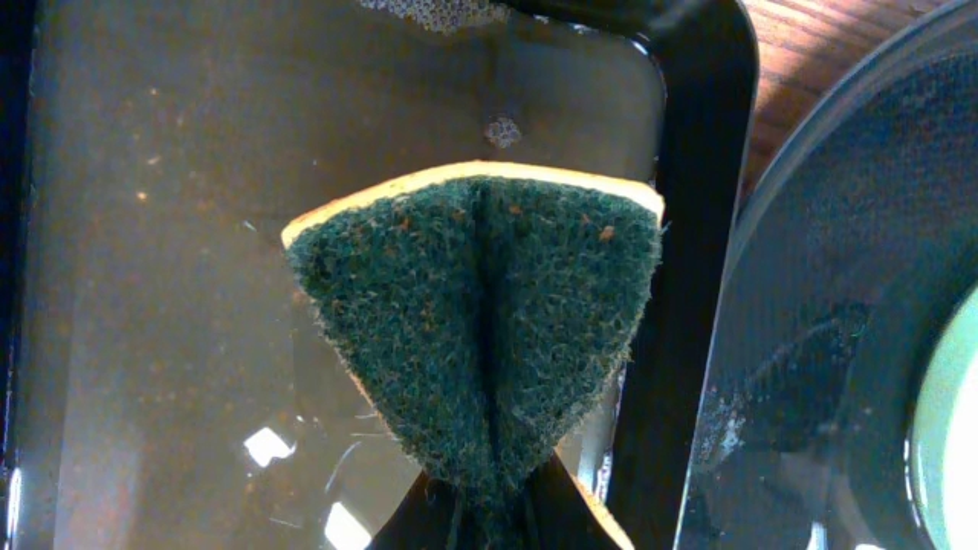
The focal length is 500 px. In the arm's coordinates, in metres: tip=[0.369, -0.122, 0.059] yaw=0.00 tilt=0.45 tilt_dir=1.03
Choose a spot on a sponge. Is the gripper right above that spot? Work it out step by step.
Sponge: pixel (482, 323)
Spot straight below the gripper: (489, 452)
Offset right in the image ≈ -0.006 m
Offset up in the image ≈ 0.029 m
Image right, in the arm's axes = (cos(yaw), sin(yaw)) = (cos(0.00), sin(0.00)) = (1.000, 0.000)
Image up, in the arm's axes = (-sin(yaw), cos(yaw)) = (0.000, 1.000)
Move = offset right × image right + offset up × image up = -0.006 × (1.000, 0.000) + 0.029 × (0.000, 1.000) = (-0.006, 0.029) m
New position = tip + move = (0.369, -0.122) + (-0.006, 0.029) = (0.363, -0.093) m
Distance to move = √((-0.006)² + 0.029²) = 0.030 m
Lined up (within 0.02 m)? 0.030 ≥ 0.02, so no
